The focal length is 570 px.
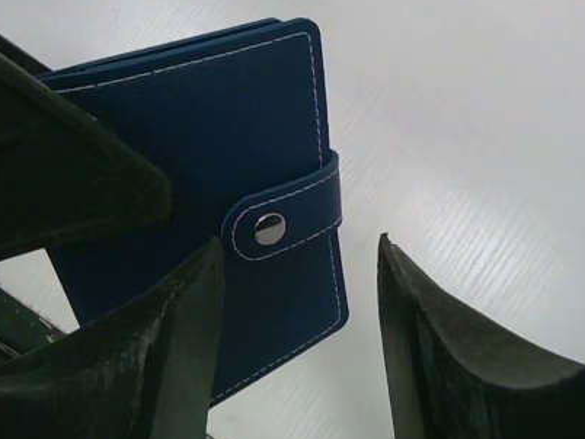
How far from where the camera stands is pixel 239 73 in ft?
0.454

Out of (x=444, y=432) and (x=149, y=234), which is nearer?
(x=444, y=432)

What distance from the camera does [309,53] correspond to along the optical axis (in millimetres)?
146

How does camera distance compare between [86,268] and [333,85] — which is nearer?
[86,268]

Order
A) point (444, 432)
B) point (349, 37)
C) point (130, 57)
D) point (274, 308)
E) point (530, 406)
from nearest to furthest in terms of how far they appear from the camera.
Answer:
point (530, 406) → point (444, 432) → point (130, 57) → point (274, 308) → point (349, 37)

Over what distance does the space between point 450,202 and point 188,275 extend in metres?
0.304

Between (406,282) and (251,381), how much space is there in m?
0.083

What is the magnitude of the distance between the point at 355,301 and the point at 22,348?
0.745 feet

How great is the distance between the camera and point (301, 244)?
0.556 feet

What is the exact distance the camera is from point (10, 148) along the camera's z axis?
0.117 metres

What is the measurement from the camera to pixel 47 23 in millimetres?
389

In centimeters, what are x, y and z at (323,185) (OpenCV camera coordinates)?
(0.9, -1.0, 16.3)

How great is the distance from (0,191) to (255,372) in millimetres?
93

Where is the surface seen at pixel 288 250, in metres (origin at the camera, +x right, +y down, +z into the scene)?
(-0.001, 0.009, 0.168)

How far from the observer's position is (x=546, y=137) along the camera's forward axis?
394 mm

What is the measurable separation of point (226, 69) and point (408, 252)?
28.3 centimetres

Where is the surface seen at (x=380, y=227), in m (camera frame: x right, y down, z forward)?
(0.061, 0.005, 0.395)

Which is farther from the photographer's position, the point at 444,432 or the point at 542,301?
the point at 542,301

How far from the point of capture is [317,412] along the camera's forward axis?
399mm

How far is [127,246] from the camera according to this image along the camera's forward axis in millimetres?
144

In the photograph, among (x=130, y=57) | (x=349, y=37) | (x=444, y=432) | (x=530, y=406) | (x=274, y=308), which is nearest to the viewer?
(x=530, y=406)

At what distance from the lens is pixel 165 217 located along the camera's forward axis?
0.140m

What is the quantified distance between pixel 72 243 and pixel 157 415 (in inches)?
2.38
